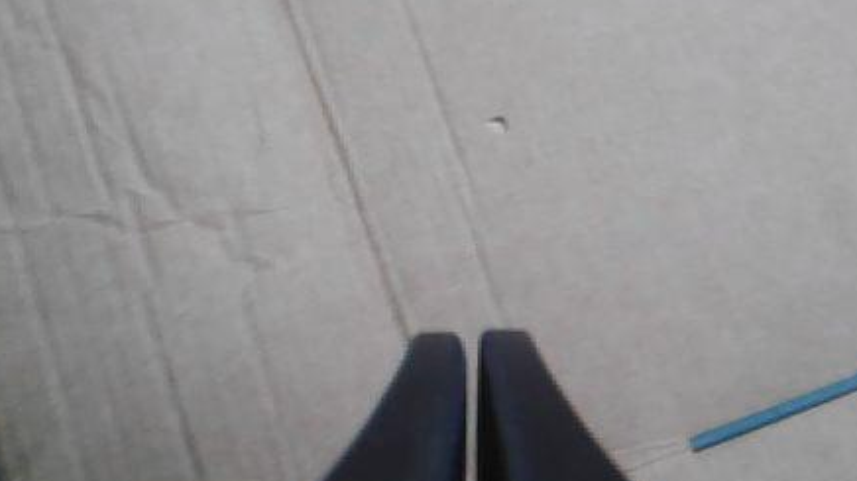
wrist camera vertical offset from the gripper's centerline to the box at 635,20
I need it in cm. A rough figure will do. 1 cm up.
Checking alignment with the box at 635,20: does the arm go left or right? Right.
Camera distance of the box at 635,20, in cm? A rough figure will do. 27 cm.
